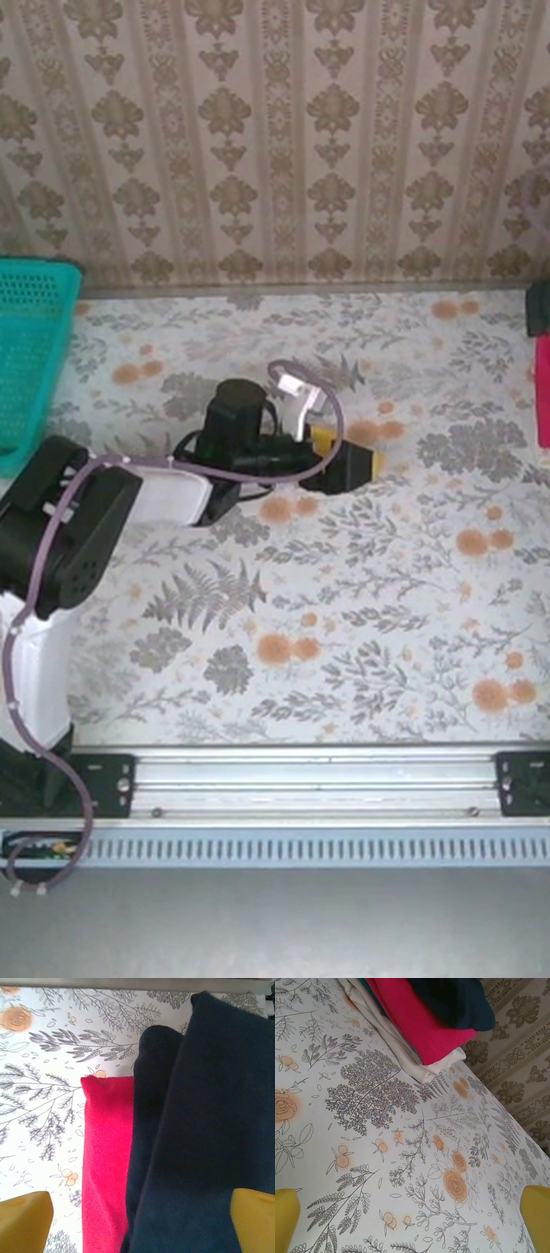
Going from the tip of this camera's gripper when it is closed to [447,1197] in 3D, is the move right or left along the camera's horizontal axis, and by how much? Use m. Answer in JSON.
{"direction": "right", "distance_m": 0.039}

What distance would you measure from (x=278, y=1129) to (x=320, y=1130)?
0.106 ft

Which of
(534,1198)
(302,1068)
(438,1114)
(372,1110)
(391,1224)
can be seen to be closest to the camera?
(534,1198)

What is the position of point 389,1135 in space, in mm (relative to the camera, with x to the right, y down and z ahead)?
(-25, 21, 237)

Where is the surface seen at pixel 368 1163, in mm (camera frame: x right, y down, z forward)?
(-39, 43, 199)

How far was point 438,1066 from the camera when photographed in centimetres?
34.3

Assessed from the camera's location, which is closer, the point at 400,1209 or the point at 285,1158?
the point at 285,1158

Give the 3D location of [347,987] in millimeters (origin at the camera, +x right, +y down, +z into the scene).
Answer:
(-100, -195, 333)

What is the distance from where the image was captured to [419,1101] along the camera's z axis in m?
0.312

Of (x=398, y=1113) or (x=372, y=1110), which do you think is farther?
(x=398, y=1113)

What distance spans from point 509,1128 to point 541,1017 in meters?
0.252

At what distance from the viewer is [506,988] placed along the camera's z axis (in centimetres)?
49.2

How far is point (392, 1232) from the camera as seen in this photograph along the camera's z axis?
6.99 inches

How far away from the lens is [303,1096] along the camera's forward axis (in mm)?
192

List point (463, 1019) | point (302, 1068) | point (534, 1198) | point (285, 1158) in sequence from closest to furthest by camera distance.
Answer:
point (534, 1198), point (285, 1158), point (302, 1068), point (463, 1019)

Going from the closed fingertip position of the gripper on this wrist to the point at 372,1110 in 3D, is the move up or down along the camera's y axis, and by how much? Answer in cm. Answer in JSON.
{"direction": "up", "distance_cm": 4.0}

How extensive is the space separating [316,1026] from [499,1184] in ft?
1.066

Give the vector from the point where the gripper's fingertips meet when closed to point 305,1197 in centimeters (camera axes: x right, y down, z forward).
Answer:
(-7.2, 2.1, 5.5)

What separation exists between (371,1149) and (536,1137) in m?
0.563

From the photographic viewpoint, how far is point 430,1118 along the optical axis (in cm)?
30.7

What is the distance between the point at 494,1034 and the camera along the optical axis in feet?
1.799

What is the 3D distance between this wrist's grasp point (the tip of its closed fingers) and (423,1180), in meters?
0.144

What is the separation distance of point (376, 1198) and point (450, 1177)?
0.110m

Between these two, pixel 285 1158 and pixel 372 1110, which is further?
pixel 372 1110

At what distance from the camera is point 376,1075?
27.9 cm

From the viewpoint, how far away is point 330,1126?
7.61 inches

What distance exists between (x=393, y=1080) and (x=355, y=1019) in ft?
0.362
